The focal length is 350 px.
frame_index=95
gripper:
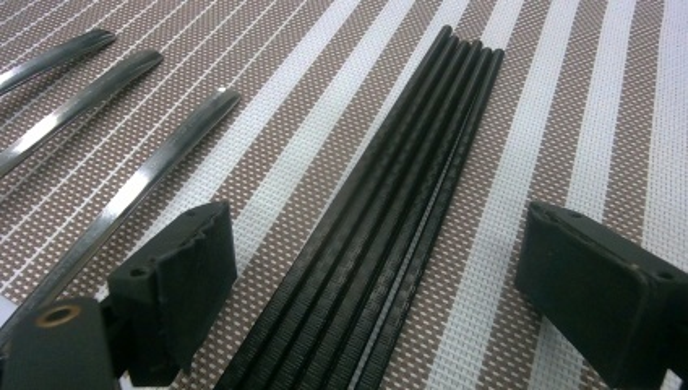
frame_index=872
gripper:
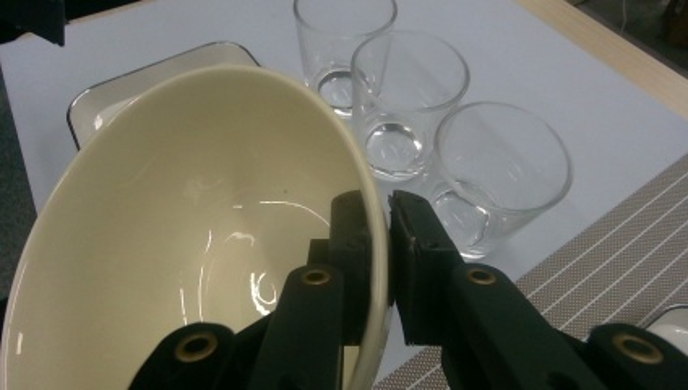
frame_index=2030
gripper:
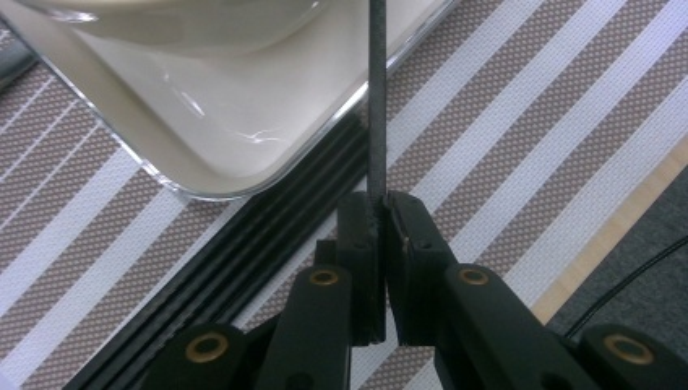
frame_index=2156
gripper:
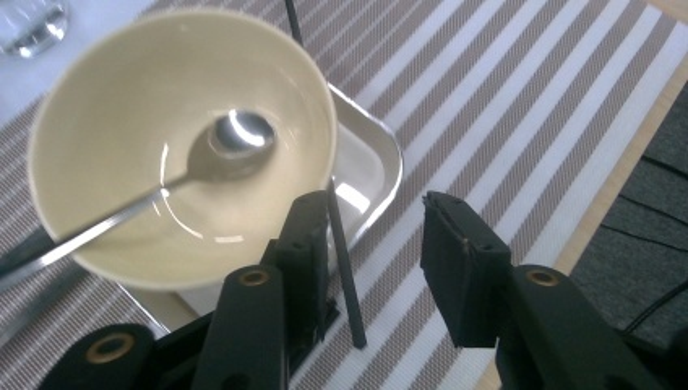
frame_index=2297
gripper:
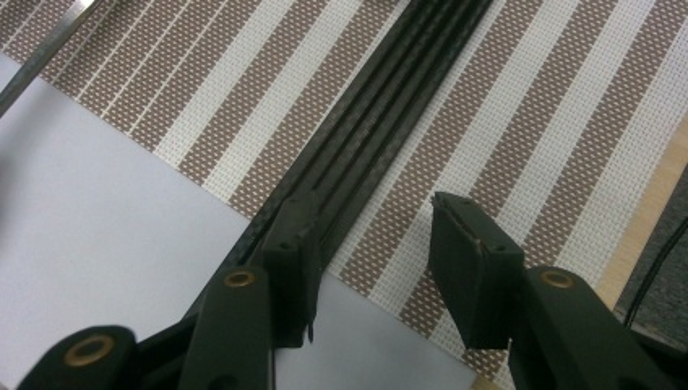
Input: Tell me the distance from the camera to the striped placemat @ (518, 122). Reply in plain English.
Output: It's 0.122 m away.
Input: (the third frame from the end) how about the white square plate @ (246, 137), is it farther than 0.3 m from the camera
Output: No.
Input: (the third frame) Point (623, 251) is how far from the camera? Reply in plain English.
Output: The depth is 0.768 m.
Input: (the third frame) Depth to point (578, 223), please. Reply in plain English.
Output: I'd say 0.129 m.
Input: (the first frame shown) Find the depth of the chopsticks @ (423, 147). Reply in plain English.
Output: Estimated at 0.118 m.
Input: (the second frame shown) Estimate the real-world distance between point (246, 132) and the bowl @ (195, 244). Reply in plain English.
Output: Just about 0.060 m.
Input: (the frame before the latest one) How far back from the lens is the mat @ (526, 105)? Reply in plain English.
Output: The mat @ (526, 105) sits about 0.223 m away.
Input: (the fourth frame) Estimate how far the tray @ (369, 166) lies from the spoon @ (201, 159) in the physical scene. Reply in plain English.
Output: The distance is about 0.091 m.
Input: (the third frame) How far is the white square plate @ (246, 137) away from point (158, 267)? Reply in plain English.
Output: The distance is about 0.058 m.
